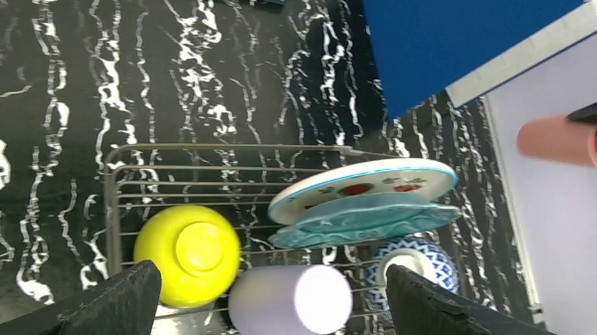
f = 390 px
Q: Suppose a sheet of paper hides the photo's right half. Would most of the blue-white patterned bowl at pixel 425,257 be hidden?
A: yes
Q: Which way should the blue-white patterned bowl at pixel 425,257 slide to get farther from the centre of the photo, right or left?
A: right
